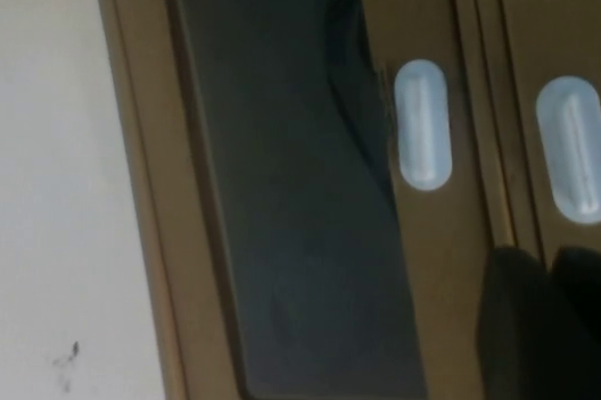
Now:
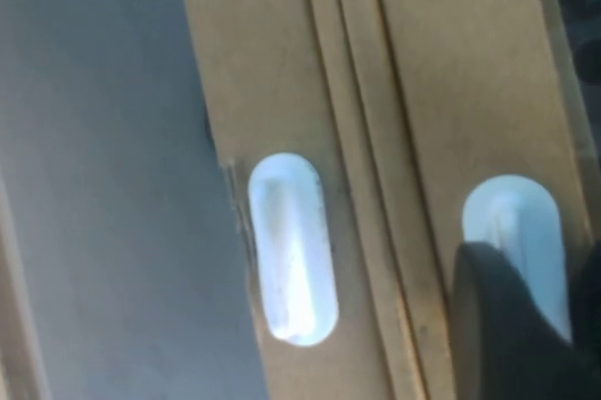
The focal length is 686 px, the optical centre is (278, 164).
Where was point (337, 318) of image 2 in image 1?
[451, 172]
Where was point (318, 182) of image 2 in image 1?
[443, 80]
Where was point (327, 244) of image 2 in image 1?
[447, 122]
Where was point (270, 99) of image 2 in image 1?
[413, 23]
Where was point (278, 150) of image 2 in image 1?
[417, 57]
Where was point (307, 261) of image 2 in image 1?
[434, 132]
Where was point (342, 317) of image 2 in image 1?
[453, 171]
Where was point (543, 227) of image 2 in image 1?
[597, 106]
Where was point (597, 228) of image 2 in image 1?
out of view
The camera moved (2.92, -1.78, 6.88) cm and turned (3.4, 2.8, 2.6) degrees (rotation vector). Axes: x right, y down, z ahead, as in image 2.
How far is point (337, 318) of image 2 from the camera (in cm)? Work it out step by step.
Same point in image 1: (451, 172)
Lens distortion: small
With the camera's turn undone = (451, 172) rotated by (-3.4, -2.8, -2.6) degrees = (417, 205)
Parallax in y = 205 - 318 = -113 px
Pixels from centre = 205 - 164 = 41 px
Depth = (focal length * move down - pixels from centre * move ahead) / parallax = (686 * (-1.78) - 41 * 6.88) / (-113) = (-1221.08 - 282.08) / (-113) = -1503.16 / (-113) = 13.3 cm
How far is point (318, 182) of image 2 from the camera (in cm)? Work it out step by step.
Same point in image 1: (443, 80)
Lens distortion: small
With the camera's turn undone = (443, 80) rotated by (-3.4, -2.8, -2.6) degrees = (404, 115)
Parallax in x = 404 - 318 = 86 px
Pixels from centre = 404 - 278 = 126 px
Depth = (focal length * move right - pixels from centre * move ahead) / parallax = (686 * 2.92 - 126 * 6.88) / 86 = (2003.12 - 866.88) / 86 = 1136.24 / 86 = 13.2 cm
